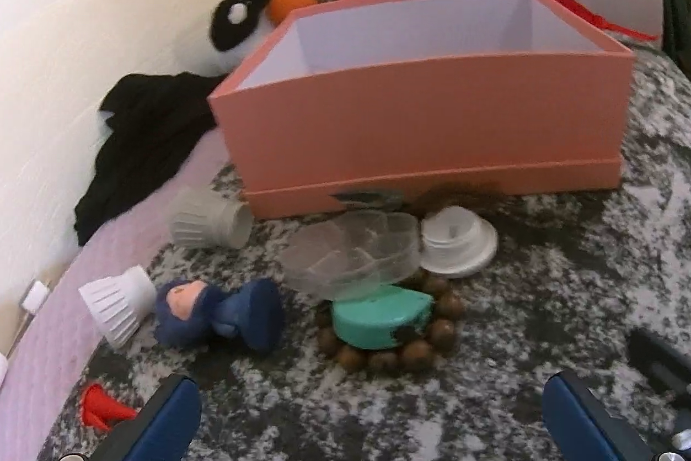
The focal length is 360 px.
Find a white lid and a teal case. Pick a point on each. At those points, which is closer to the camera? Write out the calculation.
White lid: pixel (456, 242), depth: about 26.9 cm
Teal case: pixel (380, 316), depth: about 22.9 cm
Compare the depths: 22.9 < 26.9
Closer: teal case
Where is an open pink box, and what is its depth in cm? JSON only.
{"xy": [429, 124], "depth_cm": 26.8}
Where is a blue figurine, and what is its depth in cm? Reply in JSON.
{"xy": [220, 313], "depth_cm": 24.6}
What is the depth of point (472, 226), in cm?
26.9
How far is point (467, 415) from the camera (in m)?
0.203
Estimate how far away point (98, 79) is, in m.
0.405
